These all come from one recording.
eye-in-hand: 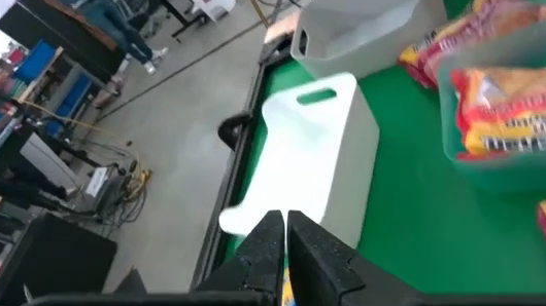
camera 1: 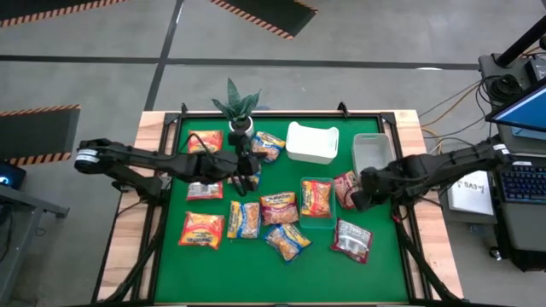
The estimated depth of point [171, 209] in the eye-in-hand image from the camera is 2.35 m.
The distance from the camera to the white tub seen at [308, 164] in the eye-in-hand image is 0.46 m.
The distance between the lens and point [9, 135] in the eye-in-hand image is 2.66 m.
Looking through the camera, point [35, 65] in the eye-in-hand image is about 4.21 m away.
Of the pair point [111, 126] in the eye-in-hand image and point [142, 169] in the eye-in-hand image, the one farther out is point [111, 126] in the eye-in-hand image.
